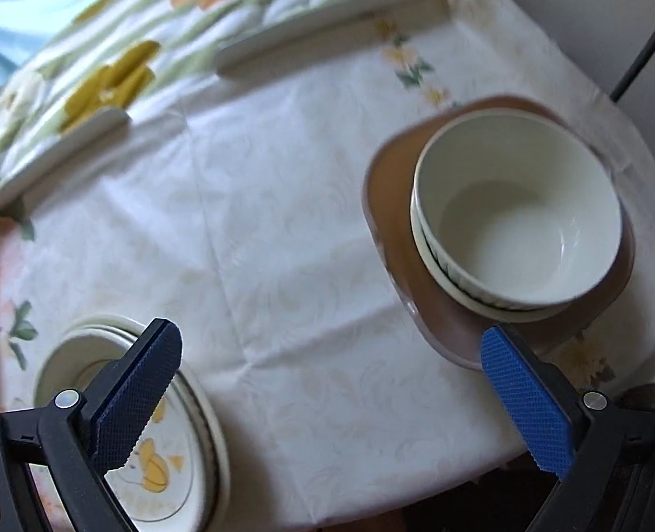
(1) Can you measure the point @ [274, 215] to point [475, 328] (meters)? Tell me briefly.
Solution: 0.157 m or so.
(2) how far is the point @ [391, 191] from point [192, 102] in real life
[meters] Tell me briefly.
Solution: Approximately 0.222 m.
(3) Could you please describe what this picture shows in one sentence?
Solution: Seen from above, two dark gripper fingers with blue textured pads reach over a pale floral tablecloth, with stacked white bowls on a brown dish to the right and a stack of white dishes with a yellow-orange design at the lower left.
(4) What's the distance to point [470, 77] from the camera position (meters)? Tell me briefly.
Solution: It's 0.257 m away.
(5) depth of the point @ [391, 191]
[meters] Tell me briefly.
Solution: Around 0.178 m.
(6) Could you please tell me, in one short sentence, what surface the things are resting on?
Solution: They are on a table covered with a pale floral cloth.
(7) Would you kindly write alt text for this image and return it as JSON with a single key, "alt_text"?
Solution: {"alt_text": "Robot gripper with blue pads above a table holding stacked white bowls and dishes"}
